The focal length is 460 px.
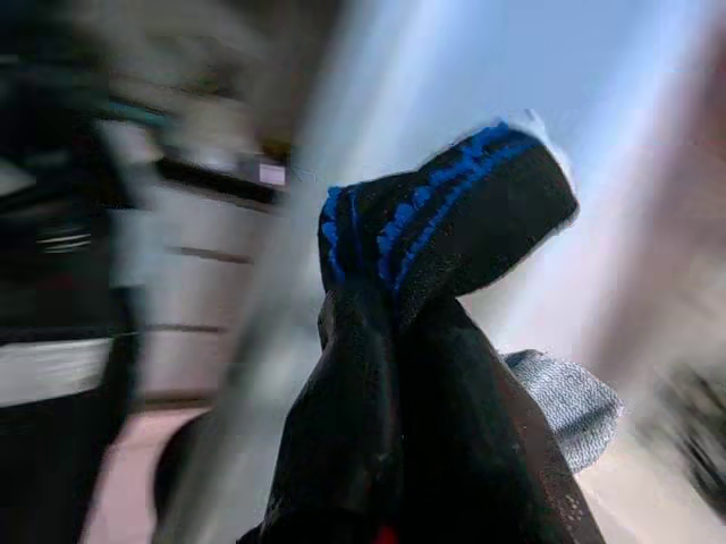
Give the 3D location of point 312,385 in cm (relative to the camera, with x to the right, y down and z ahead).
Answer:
(-0.7, 1.6, 6.3)

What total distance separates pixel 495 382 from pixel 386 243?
0.03m

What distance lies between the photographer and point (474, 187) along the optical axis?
0.08 m

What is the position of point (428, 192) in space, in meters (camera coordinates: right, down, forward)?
(0.011, -0.013, 0.080)

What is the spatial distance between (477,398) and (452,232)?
0.090 feet

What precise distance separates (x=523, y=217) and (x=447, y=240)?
0.01 meters

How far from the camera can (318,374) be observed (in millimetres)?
64

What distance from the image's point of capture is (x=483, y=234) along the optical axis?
7.6 cm

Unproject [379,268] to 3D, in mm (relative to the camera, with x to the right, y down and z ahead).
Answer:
(3, 0, 80)

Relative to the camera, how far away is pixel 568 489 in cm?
5.8

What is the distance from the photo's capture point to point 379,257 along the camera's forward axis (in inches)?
3.17

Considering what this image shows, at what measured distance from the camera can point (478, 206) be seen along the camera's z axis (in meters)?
0.08

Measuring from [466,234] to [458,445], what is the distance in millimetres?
33

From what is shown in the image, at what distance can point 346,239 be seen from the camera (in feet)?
0.30

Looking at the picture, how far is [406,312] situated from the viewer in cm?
7.3

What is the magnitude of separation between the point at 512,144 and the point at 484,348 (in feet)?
0.12

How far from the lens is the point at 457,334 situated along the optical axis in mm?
67
